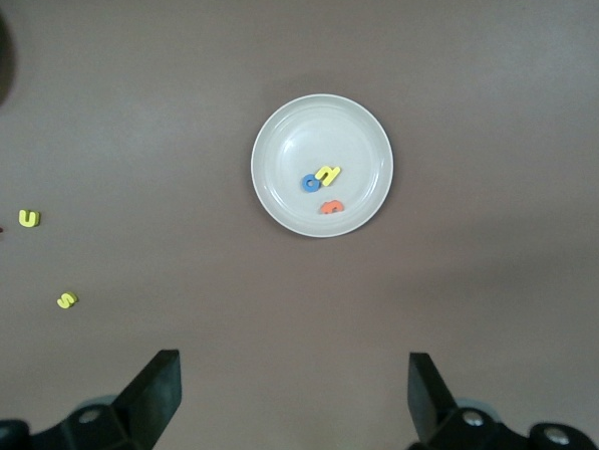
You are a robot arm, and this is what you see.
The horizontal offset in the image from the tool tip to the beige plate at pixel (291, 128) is 1.2 in to the left.
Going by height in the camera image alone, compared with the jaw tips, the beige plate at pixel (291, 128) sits higher.
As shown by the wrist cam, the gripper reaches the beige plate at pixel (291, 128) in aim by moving up.
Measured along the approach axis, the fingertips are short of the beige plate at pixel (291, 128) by 16.0 in.
